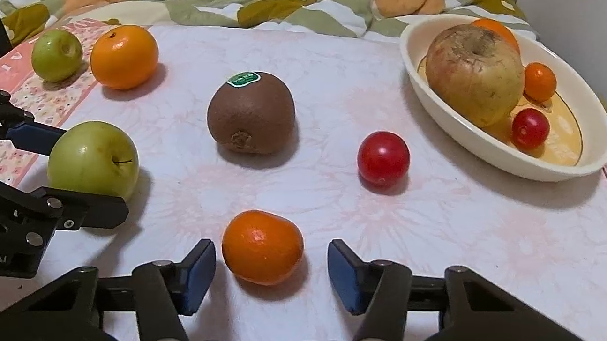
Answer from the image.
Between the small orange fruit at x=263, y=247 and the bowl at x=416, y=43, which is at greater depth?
the bowl

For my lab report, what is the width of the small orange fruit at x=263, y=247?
0.035 m

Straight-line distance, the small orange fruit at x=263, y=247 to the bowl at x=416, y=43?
0.224 m

